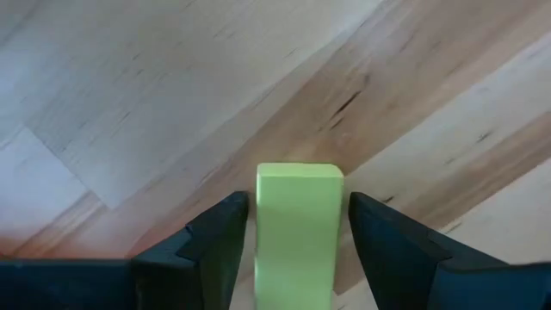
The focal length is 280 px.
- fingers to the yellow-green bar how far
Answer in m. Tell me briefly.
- Roughly 0.018 m.
